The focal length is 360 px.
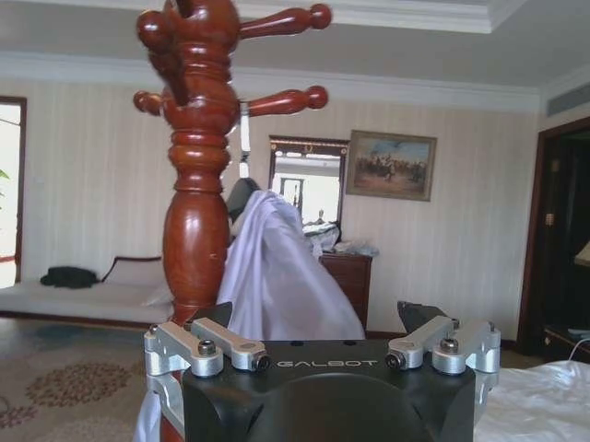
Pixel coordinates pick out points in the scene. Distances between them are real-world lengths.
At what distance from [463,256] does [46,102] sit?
14.151 feet

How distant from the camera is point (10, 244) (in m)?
3.535

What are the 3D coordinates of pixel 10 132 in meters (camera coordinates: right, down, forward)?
(-2.772, -0.908, 3.489)

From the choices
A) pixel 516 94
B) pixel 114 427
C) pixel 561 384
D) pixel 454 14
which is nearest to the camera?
pixel 561 384

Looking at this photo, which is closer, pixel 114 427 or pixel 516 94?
pixel 114 427

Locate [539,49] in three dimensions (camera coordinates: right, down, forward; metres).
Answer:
(1.795, -1.306, 2.661)

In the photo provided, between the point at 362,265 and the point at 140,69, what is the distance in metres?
2.784

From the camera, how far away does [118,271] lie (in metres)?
3.457

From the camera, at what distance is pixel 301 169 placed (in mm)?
3460

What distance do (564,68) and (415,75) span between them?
117.8cm

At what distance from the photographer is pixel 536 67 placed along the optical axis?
299.1 centimetres

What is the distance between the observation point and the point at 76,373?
8.158 ft

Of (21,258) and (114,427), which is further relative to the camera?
(21,258)

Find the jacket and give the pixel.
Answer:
(277,277)

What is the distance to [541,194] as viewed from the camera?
133.11 inches

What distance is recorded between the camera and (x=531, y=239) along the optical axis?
3.442 m

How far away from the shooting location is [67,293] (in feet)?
10.034

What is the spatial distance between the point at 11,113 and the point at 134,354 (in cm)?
263.6
